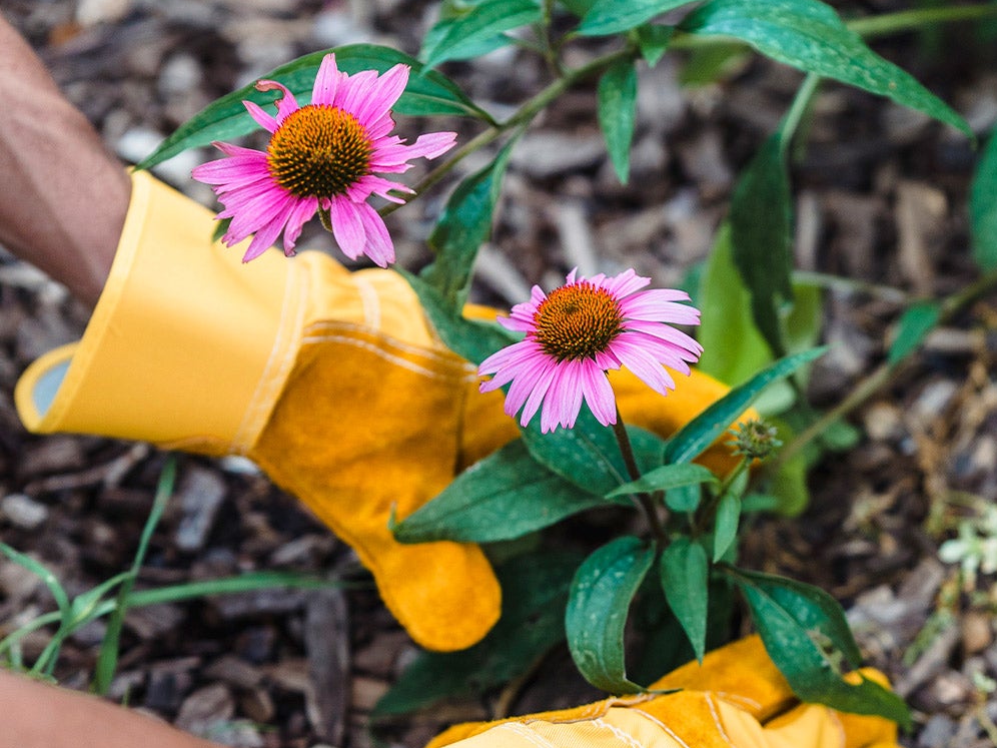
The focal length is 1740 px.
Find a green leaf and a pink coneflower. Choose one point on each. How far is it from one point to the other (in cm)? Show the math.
Green leaf: pixel (299, 84), depth: about 64.0 cm
Pink coneflower: pixel (319, 163), depth: about 58.7 cm
Offset across the image: about 4.4 cm
Depth offset = 64.0 - 58.7 = 5.3 cm
Distance = sqrt(offset across the image^2 + depth offset^2) = sqrt(4.4^2 + 5.3^2) = 6.9 cm
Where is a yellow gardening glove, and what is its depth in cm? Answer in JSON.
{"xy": [301, 395], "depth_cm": 70.5}
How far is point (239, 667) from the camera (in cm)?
80.3
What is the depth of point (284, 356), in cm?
68.9
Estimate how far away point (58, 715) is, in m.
0.52
